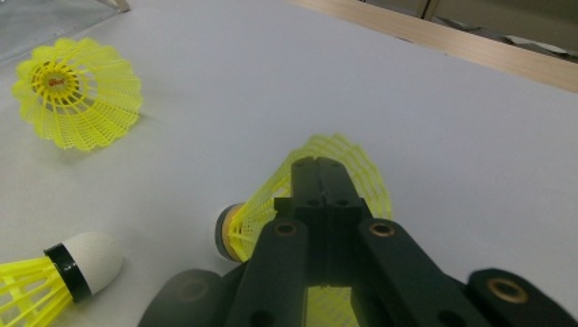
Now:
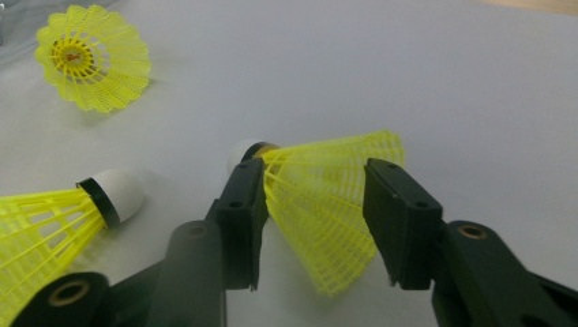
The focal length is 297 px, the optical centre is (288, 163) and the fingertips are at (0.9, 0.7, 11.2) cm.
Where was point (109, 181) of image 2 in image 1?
[82, 251]
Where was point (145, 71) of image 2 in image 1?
[135, 106]
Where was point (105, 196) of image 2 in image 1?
[76, 269]
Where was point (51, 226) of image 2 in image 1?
[10, 312]
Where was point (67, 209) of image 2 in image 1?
[30, 288]
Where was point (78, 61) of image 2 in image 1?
[61, 87]
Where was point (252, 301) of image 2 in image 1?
out of view
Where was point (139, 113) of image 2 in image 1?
[124, 153]
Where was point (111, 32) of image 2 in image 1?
[102, 62]
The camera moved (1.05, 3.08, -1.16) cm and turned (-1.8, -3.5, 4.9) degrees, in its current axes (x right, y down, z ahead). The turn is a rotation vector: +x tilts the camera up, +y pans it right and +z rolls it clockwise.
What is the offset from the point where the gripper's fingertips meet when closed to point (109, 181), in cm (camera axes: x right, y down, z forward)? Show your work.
In image 1: (82, 251)
Lens distortion: small
With the camera's turn undone = (82, 251) rotated by (1.8, 3.5, -4.9) degrees = (117, 253)
Shift in y = 253 - 181 = 72 px
Pixels from centre = 253 - 163 = 90 px
Depth = (focal length * move down - pixels from centre * move ahead) / shift = (297 * 3.08 - 90 * (-1.16)) / 72 = (914.76 - (-104.4)) / 72 = 1019.16 / 72 = 14.2 cm
Right of the camera = (x - centre x) * depth / focal length = (109 - 288) * 14.2 / 297 = -8.6 cm
Down from the camera = (y - centre y) * depth / focal length = (181 - 163) * 14.2 / 297 = 0.9 cm
Offset = (right, down, depth) - fingertips = (-8.6, 0.9, 14.2) - (0.9, 0.7, 11.2) = (-9.5, 0.2, 3.0) cm
Between the fingers? no
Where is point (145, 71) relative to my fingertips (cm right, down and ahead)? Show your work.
In image 1: (135, 106)
Lens distortion: small
With the camera's turn undone = (135, 106) rotated by (1.8, 3.5, -4.9) degrees = (152, 110)
Shift in y = 110 - 71 = 39 px
Pixels from centre = 110 - 163 = -53 px
Depth = (focal length * move down - pixels from centre * move ahead) / shift = (297 * 3.08 - (-53) * (-1.16)) / 39 = (914.76 - 61.48) / 39 = 853.28 / 39 = 21.9 cm
Right of the camera ≈ -10.7 cm
Down from the camera ≈ -6.8 cm
Offset = (right, down, depth) - fingertips = (-10.7, -6.8, 21.9) - (0.9, 0.7, 11.2) = (-11.6, -7.5, 10.7) cm
Between the fingers? no
